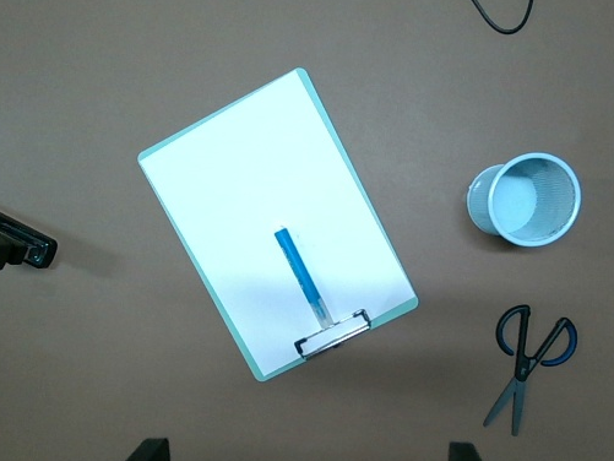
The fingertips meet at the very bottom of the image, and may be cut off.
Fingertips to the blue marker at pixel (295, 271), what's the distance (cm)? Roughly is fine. Roughly 40 centimetres.
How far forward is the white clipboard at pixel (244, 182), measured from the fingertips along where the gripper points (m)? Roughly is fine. Roughly 0.41 metres.
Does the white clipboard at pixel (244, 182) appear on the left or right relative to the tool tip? Left.
